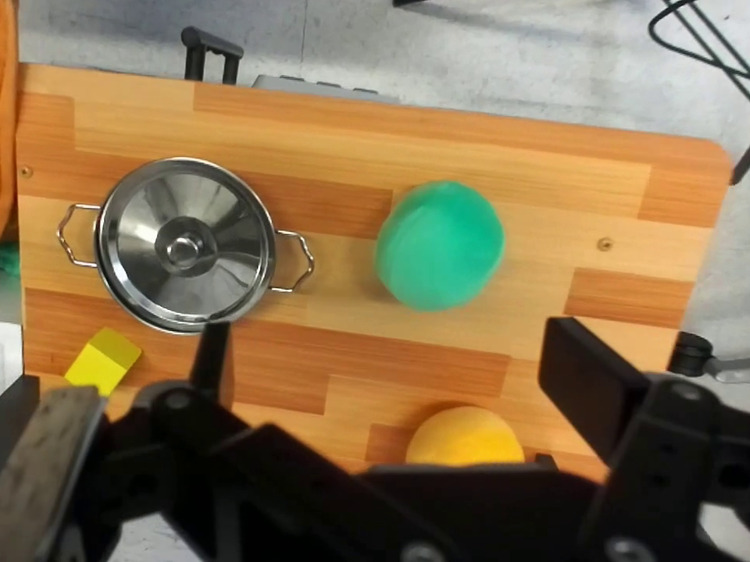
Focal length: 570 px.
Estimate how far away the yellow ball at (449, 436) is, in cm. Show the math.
Real size ≈ 6.1 cm
Endpoints: (412, 436), (516, 436)
Apparent size = 516 - 412 = 104 px
Distance from the camera = focal length * real size / apparent size = 570 * 6.1 / 104 = 33.4 cm
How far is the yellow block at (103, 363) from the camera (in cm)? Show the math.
Real size ≈ 3.0 cm
Endpoints: (82, 348), (122, 378)
Apparent size = sqrt((122 - 82)^2 + (378 - 348)^2) = 50 px
Distance from the camera = focal length * real size / apparent size = 570 * 3.0 / 50 = 34.2 cm
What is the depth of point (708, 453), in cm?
9.0
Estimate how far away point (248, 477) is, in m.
0.085
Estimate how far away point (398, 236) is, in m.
0.311
